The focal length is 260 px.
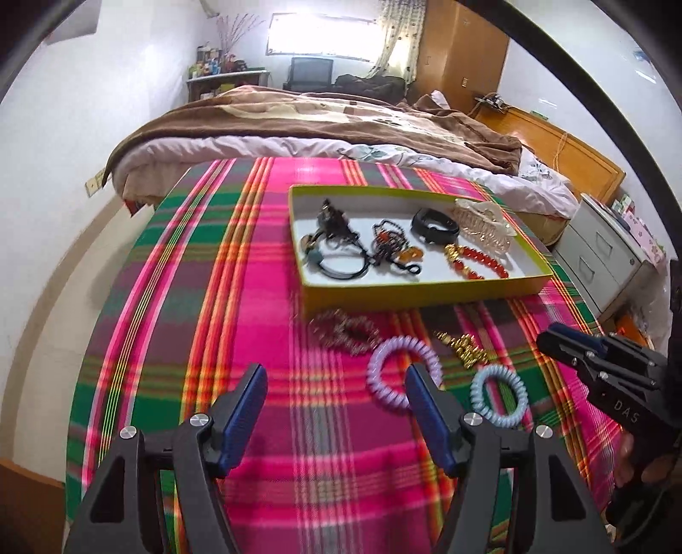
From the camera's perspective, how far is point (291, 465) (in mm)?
121

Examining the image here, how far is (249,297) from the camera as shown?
194 millimetres

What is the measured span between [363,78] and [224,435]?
2.952 metres

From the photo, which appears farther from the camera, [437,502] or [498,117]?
[498,117]

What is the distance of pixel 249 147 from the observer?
23.09 inches

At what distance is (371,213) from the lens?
29.2cm

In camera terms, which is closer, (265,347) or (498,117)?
(265,347)

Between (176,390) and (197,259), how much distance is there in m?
0.124

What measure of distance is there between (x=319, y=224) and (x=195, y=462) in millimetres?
227

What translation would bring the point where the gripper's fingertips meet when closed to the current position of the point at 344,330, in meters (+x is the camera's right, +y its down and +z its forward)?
(0.005, -0.013, 0.045)

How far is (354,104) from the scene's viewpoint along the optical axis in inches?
56.91

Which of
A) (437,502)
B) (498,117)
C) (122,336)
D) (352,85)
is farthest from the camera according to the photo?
(352,85)

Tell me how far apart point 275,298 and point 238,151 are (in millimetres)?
584

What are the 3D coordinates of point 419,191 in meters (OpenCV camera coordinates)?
(0.100, -0.132, 0.293)

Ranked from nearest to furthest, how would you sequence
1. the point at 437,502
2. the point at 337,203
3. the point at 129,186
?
the point at 437,502 < the point at 337,203 < the point at 129,186

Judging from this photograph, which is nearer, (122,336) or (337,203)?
(122,336)

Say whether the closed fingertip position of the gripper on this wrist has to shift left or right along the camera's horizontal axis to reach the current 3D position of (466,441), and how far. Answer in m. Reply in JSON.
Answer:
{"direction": "right", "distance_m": 0.042}

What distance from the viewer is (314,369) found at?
164 millimetres

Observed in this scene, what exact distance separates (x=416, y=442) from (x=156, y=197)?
0.829 metres

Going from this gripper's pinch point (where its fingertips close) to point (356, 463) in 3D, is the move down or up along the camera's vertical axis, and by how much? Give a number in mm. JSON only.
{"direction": "down", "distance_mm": 58}

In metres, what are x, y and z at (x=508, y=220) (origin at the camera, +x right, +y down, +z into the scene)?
(0.299, -0.136, 0.375)

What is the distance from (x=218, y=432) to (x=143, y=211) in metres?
1.590

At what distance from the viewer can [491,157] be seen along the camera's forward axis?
36.67 inches

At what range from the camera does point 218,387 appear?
144 mm

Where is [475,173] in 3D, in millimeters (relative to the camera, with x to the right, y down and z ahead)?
(465, -423, 731)

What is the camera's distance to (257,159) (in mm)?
385

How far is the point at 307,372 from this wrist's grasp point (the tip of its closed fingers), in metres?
0.038
